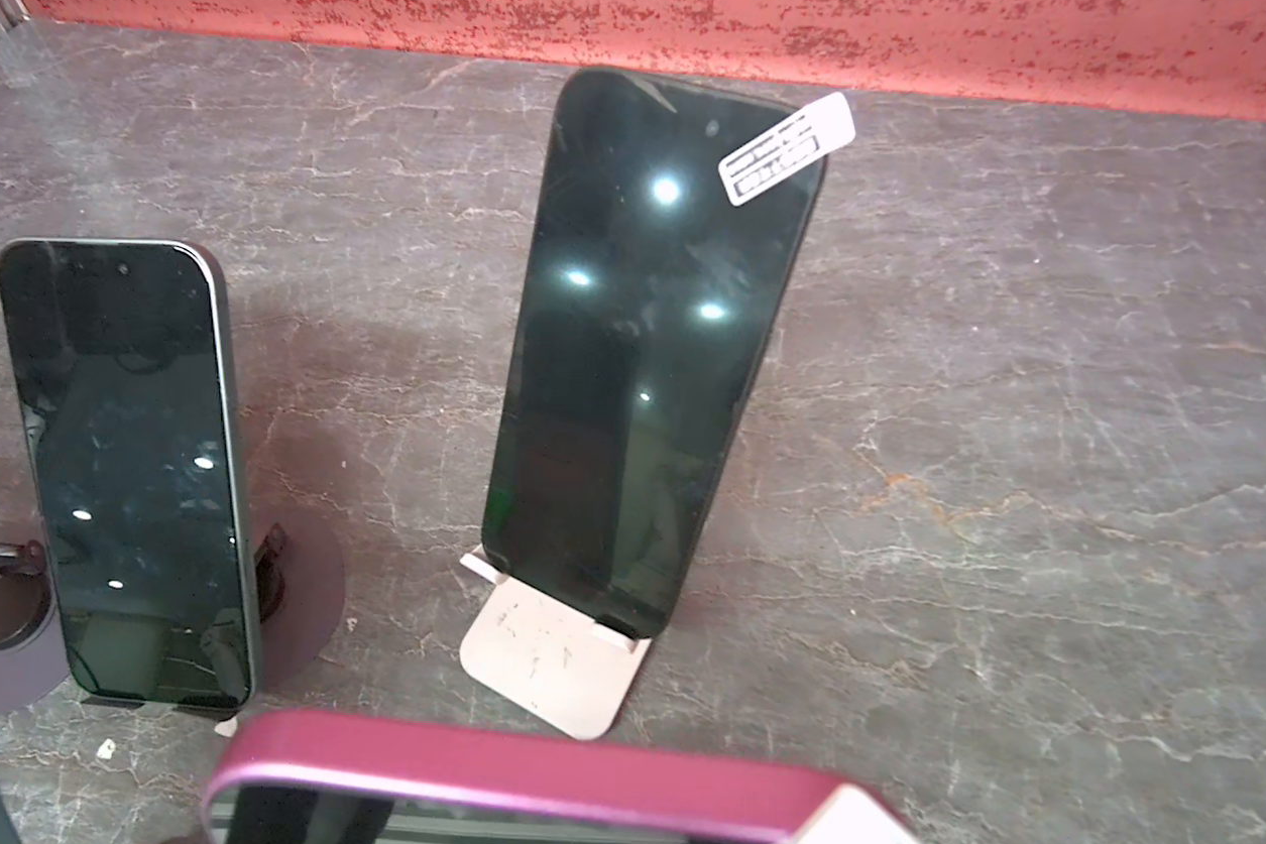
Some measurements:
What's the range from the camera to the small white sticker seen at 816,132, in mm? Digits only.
154
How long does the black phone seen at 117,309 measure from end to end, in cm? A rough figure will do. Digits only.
14
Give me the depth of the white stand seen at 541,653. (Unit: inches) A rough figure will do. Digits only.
11
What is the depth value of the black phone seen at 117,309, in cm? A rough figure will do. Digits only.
21
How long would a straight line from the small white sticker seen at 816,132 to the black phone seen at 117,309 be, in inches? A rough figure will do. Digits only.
8
